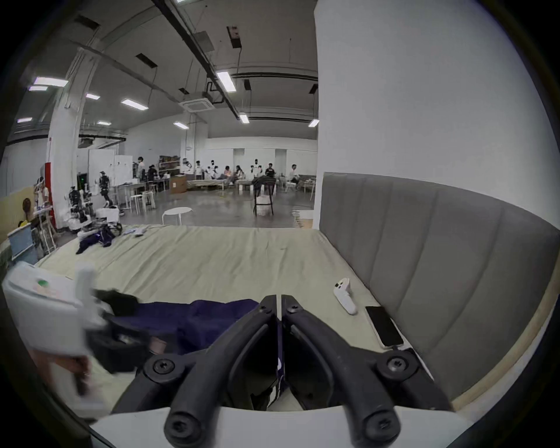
**What's nearer the camera in this picture, the spot at pixel (290, 82) or the spot at pixel (347, 99)? Reply in plain English.**
Comparing how far the spot at pixel (290, 82) and the spot at pixel (347, 99) are from the camera, the nearer is the spot at pixel (347, 99).

**Which is the closer of the two, the spot at pixel (256, 265) or the spot at pixel (242, 171)? Reply in plain English.**
Measured from the camera, the closer of the spot at pixel (256, 265) and the spot at pixel (242, 171) is the spot at pixel (256, 265).

**Which is closer to the camera if you compare the spot at pixel (173, 138) and the spot at pixel (394, 232)? Reply in plain English.**
Of the spot at pixel (173, 138) and the spot at pixel (394, 232), the camera is closer to the spot at pixel (394, 232).

